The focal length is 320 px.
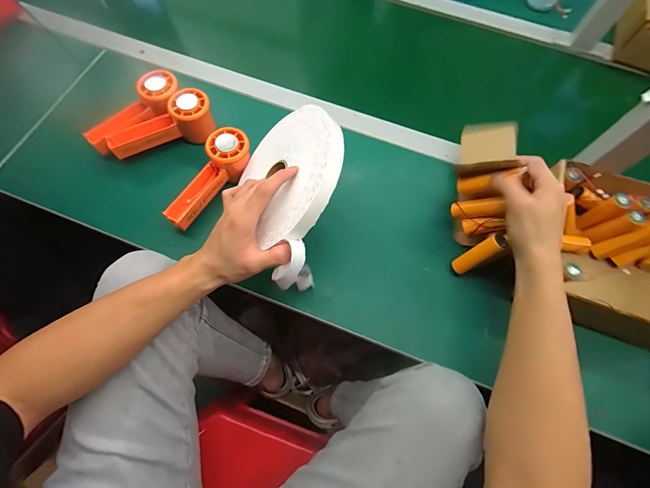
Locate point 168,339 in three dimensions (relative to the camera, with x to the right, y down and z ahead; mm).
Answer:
(-188, 115, 385)

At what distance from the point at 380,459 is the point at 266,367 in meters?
0.331

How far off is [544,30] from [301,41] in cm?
72.3

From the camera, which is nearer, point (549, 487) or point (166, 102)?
point (549, 487)

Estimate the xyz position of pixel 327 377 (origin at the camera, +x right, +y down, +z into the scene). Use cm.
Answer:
(0.5, 33.1, 79.4)

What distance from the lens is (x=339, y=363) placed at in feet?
2.574

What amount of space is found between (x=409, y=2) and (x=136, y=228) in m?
0.707

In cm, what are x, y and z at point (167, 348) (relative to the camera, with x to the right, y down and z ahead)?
(-18.6, 12.3, 37.8)

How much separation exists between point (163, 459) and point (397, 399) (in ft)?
0.928

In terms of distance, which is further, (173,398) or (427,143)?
(427,143)

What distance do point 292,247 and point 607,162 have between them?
1.340ft

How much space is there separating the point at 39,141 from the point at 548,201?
0.712m

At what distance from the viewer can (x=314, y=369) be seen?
806 mm

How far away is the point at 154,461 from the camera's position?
0.371 metres

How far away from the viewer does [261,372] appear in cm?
60.6

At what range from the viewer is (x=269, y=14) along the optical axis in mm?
1008

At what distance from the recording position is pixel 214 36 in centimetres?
111.4

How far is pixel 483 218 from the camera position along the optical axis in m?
0.401

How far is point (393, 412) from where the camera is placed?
354 mm

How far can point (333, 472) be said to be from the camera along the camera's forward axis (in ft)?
1.173

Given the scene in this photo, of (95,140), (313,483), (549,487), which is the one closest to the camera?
(549,487)

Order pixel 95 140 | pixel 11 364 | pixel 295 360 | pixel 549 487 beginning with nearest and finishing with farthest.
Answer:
pixel 549 487 < pixel 11 364 < pixel 95 140 < pixel 295 360

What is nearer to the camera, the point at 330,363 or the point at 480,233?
the point at 480,233
